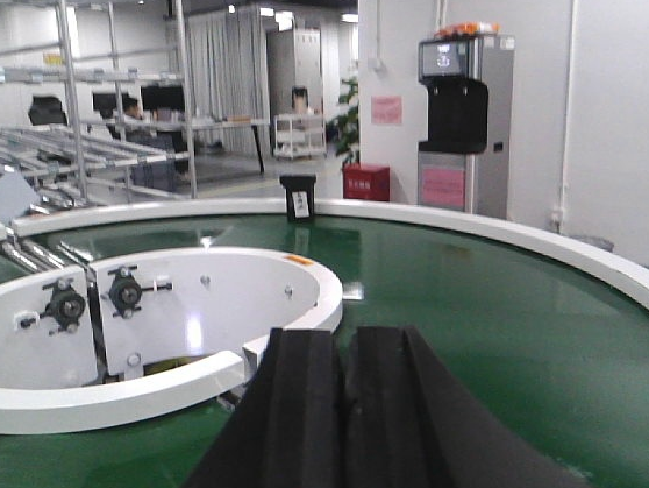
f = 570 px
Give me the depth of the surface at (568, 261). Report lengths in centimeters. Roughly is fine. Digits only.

115

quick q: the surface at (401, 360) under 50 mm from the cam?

no

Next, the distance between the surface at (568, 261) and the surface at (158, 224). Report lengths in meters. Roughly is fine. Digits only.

1.05

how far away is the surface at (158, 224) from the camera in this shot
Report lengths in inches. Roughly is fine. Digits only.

63

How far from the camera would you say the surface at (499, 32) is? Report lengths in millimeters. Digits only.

3449

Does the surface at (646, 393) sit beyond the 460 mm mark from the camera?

yes

